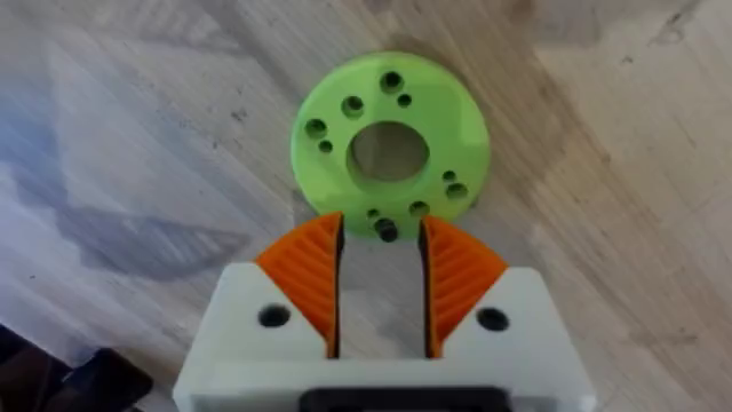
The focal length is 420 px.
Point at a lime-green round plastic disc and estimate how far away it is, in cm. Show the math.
Pixel: (407, 92)
Edge pixels: (300, 186), (476, 106)
Apparent span = sqrt((476 - 300)**2 + (186 - 106)**2) = 193 px
Real span ~ 9.0 cm
Depth = focal length * real span / apparent span = 420 * 9.0 / 193 = 19.6 cm
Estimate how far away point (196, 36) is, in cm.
18.8
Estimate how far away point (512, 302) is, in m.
0.147
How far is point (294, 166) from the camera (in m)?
0.202
